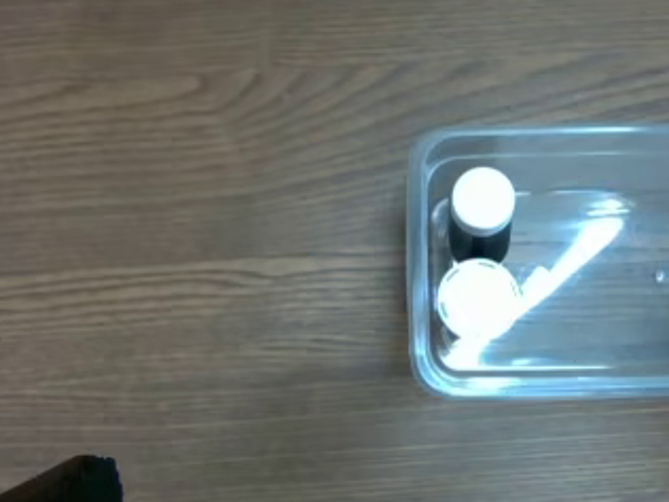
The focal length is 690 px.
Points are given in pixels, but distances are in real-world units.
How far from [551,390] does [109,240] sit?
28.4 centimetres

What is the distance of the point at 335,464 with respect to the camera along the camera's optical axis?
0.411 m

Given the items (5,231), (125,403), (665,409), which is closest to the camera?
(665,409)

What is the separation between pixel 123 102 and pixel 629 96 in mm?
328

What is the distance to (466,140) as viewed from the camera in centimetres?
33.4

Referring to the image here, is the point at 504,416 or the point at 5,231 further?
the point at 5,231

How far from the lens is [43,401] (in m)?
0.438

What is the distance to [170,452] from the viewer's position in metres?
0.424

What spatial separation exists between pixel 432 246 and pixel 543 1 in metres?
0.218

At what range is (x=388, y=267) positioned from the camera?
1.403ft

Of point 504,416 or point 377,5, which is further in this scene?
point 377,5

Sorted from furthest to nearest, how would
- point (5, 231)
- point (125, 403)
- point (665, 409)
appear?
point (5, 231), point (125, 403), point (665, 409)

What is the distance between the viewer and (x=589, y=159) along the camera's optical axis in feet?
1.387

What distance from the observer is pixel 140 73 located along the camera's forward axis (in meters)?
0.469

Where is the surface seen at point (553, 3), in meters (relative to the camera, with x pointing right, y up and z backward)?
(0.147, 0.167, -0.445)

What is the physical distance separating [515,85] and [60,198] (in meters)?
0.297

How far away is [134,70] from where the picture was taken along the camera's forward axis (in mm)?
470

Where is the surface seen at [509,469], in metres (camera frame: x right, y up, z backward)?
(0.104, -0.130, -0.398)

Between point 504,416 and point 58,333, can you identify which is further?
point 58,333

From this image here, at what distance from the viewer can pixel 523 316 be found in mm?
411

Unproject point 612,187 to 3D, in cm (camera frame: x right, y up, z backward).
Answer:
(17.8, 4.1, -41.8)

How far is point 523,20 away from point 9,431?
1.340ft

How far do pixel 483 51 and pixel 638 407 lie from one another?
0.248 meters
